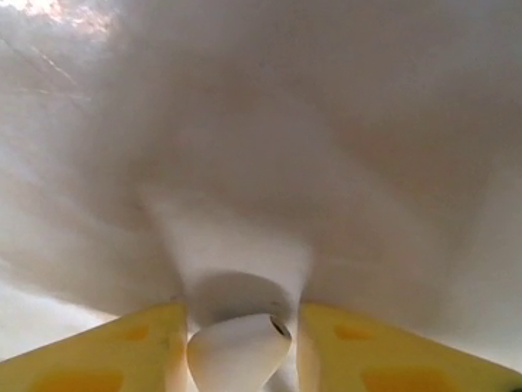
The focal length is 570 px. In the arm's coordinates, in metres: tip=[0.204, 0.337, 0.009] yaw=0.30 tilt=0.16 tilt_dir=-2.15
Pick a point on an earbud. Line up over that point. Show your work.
Earbud: at (236, 354)
Where the gripper would land: (242, 330)
Offset right in the picture ≈ -0.001 m
Offset up in the picture ≈ 0.001 m
Picture right, in the arm's axes = (cos(yaw), sin(yaw)) = (cos(0.30), sin(0.30)) = (0.955, 0.296)
Picture up, in the arm's axes = (-sin(yaw), cos(yaw)) = (-0.296, 0.955)
Move = offset right × picture right + offset up × picture up = -0.001 × (0.955, 0.296) + 0.001 × (-0.296, 0.955) = (-0.001, 0.001) m
New position = tip + move = (0.204, 0.337) + (-0.001, 0.001) = (0.203, 0.338) m
Length of the move = √((-0.001)² + 0.001²) = 0.001 m
Lined up already (within 0.02 m)? 0.001 < 0.02, so yes
